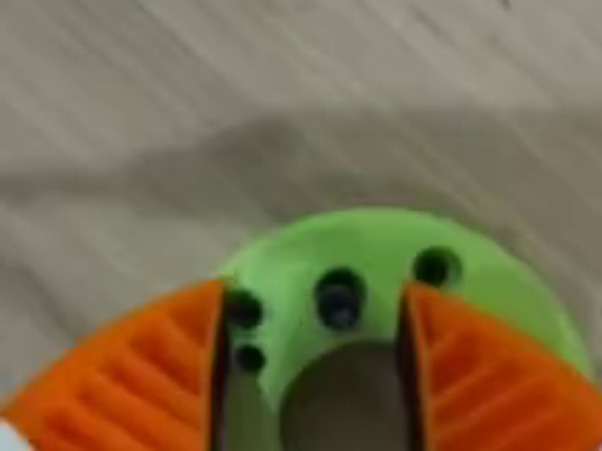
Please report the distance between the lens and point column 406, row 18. 21.7 cm
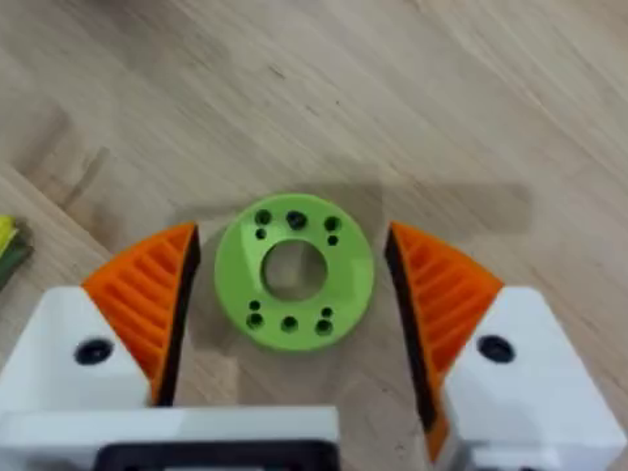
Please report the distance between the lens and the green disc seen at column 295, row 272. 28.0 cm
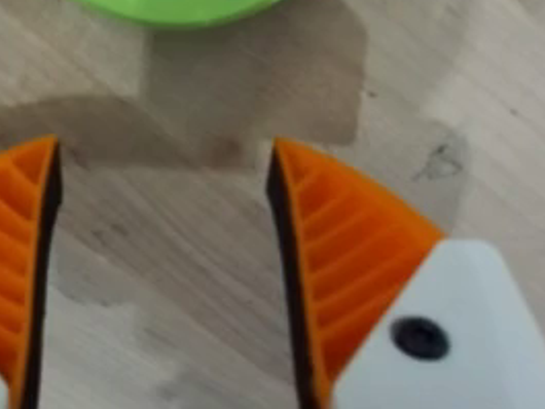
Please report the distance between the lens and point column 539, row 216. 24.0 cm
